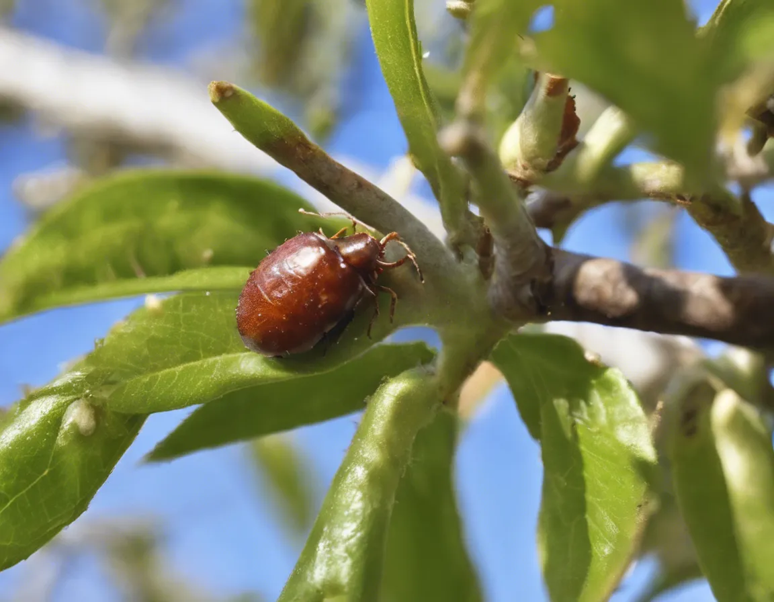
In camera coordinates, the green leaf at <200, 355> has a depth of 5 cm.
